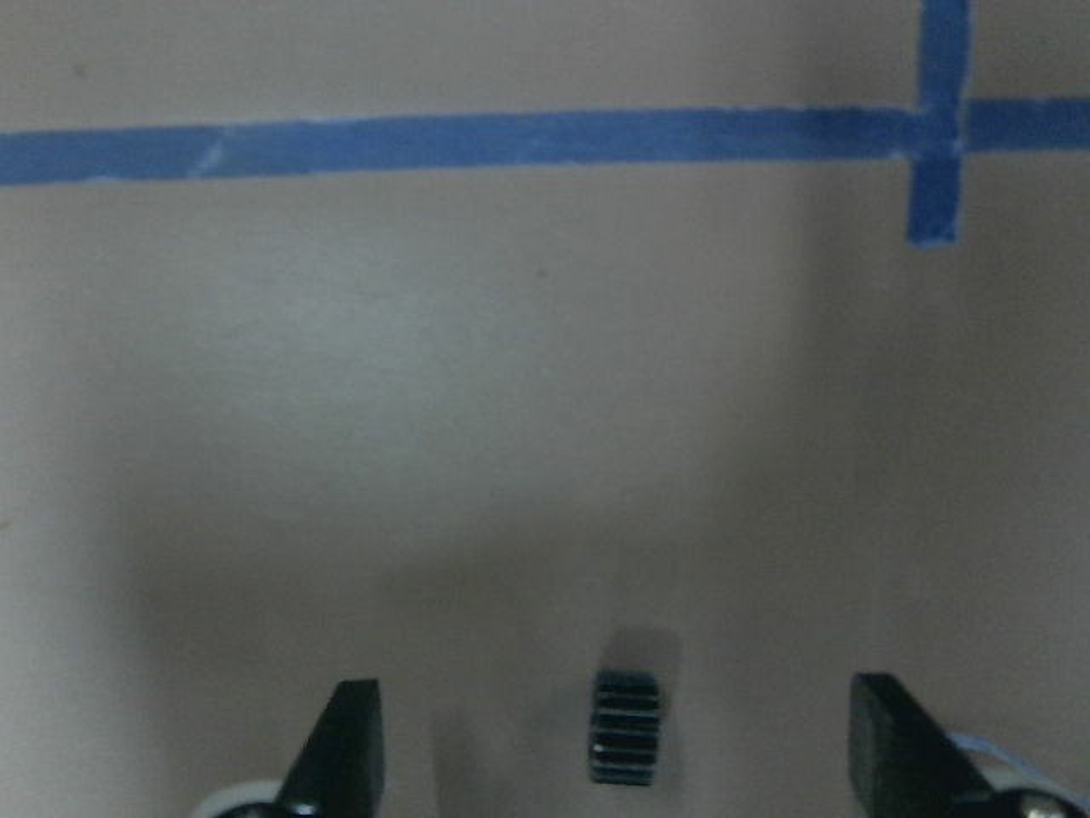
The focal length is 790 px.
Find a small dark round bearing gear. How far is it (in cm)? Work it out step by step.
Pixel: (625, 716)
Opposite edges: (620, 785), (630, 672)
Size in pixels = sqrt((630 - 620)**2 + (785 - 672)**2) = 113 px
Actual size ~ 2.4 cm
Depth = focal length * actual size / size in pixels = 790 * 2.4 / 113 = 16.8 cm
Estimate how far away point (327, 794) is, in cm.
11.4
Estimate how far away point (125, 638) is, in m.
0.171
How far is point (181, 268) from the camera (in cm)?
15.7
